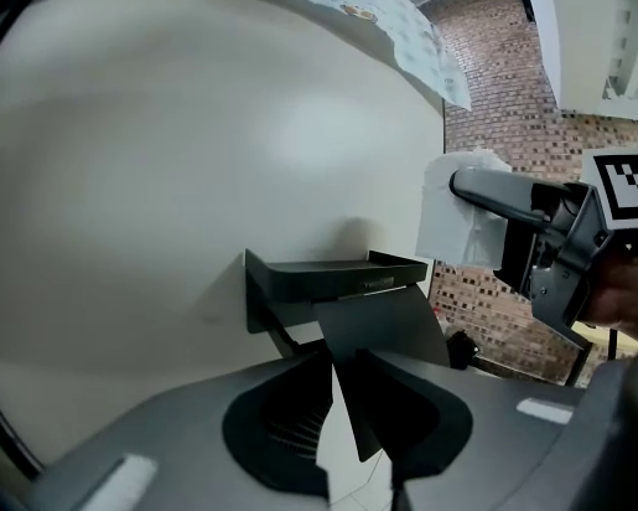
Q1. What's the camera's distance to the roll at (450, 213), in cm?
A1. 13.9 centimetres

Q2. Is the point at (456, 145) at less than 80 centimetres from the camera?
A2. no

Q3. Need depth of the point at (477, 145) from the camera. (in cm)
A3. 147.0 centimetres

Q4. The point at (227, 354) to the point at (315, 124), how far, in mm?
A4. 292 millimetres

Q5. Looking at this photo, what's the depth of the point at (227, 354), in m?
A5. 0.193 metres

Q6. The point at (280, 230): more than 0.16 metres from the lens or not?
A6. yes

